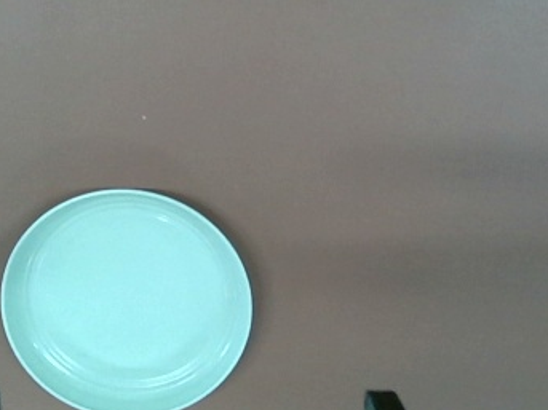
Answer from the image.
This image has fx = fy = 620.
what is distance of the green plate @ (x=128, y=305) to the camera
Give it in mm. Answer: approx. 505 mm
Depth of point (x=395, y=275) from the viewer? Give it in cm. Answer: approx. 51.8 cm
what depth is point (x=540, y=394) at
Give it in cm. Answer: approx. 55.9 cm
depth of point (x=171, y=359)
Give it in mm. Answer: approx. 519 mm
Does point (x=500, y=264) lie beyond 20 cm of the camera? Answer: yes
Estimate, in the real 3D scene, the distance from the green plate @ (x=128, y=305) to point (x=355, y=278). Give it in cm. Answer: approx. 18.7 cm
